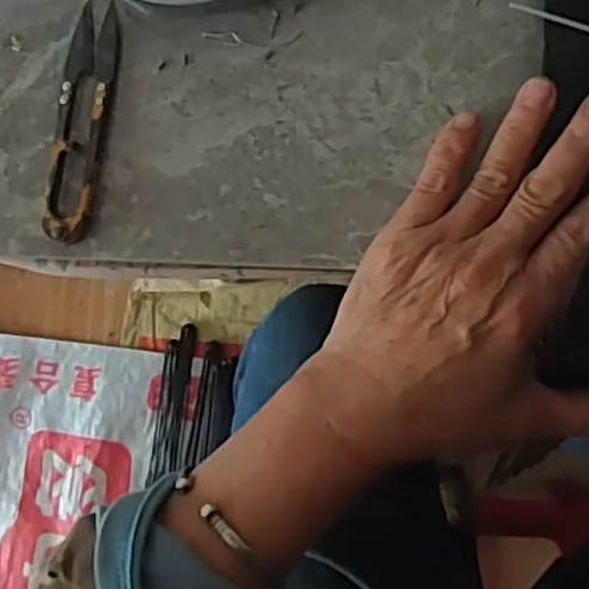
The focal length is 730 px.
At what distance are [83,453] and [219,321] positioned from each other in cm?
27.6

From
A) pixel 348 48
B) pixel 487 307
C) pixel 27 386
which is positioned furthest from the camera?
pixel 27 386

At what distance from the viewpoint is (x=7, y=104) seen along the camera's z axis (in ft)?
1.17

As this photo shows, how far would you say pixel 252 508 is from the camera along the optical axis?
0.950ft

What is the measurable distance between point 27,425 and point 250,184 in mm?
943

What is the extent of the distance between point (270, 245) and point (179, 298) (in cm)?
81.8

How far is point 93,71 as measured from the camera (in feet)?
1.14

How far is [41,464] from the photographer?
115.8 centimetres

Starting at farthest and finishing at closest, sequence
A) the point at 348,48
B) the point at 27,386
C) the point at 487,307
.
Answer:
the point at 27,386
the point at 348,48
the point at 487,307

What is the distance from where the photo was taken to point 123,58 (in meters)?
0.35

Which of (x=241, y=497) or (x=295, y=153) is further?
(x=295, y=153)

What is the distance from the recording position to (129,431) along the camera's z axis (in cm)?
112.9

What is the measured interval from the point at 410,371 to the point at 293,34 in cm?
16.7

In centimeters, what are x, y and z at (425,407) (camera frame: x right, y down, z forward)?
(5.1, 4.3, 29.0)

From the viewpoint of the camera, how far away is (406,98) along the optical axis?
1.078ft

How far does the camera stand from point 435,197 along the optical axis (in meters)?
0.31

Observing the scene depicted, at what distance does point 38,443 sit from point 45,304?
21.2cm

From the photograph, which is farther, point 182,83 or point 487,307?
point 182,83

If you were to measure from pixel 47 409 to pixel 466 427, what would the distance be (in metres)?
0.98

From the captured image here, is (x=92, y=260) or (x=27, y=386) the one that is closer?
(x=92, y=260)

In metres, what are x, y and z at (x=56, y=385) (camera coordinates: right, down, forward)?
(-0.363, 0.134, 1.156)

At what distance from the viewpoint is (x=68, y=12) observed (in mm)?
354

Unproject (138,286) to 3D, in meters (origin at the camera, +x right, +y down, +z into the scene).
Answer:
(-0.241, -0.015, 1.148)
